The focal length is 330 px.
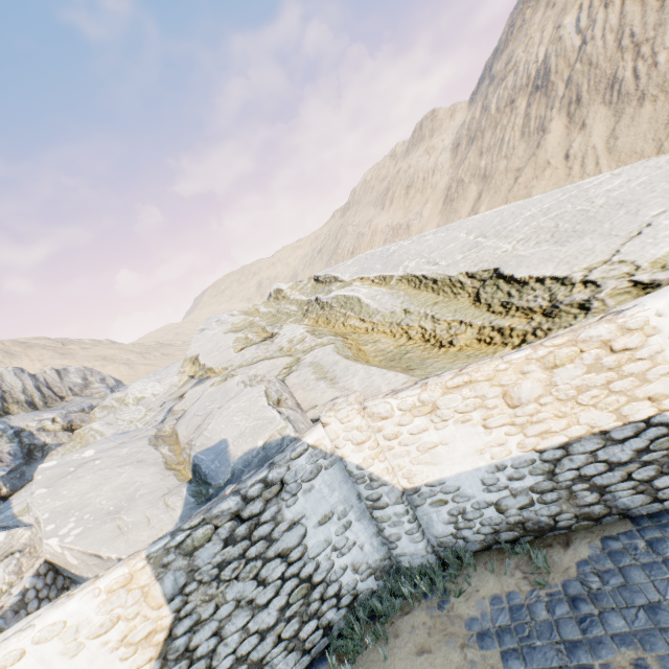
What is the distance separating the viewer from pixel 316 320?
40.8 ft

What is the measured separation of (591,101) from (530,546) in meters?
46.8

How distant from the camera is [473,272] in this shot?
29.2ft

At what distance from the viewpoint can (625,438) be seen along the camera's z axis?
15.5 ft

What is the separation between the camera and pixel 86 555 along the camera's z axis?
5.83 m

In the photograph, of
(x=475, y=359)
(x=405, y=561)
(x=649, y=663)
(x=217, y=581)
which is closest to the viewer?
(x=649, y=663)

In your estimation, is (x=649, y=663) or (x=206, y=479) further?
(x=206, y=479)

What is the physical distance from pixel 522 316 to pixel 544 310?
0.48 m

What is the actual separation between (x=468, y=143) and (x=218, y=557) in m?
73.1

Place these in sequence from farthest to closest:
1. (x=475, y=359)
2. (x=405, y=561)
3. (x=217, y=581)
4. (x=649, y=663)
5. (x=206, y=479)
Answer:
(x=475, y=359)
(x=206, y=479)
(x=405, y=561)
(x=217, y=581)
(x=649, y=663)

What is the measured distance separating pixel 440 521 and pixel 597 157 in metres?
39.2

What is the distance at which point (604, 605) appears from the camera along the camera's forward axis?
13.6ft

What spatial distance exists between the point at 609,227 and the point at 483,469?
6368mm

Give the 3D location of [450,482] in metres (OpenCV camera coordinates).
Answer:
(1.86, 2.39, 5.39)

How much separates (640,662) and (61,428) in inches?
922

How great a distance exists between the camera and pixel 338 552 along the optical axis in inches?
217

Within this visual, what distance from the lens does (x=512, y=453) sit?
5.09 meters

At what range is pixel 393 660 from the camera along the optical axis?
4.69 meters

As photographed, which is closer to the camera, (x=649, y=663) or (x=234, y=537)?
(x=649, y=663)

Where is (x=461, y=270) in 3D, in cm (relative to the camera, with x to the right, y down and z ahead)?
(348, -176, 916)

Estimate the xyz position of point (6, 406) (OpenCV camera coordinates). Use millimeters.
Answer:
(-19961, 4362, 20375)

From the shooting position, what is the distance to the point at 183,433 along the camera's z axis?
8.25 meters

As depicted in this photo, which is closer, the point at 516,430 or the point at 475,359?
the point at 516,430
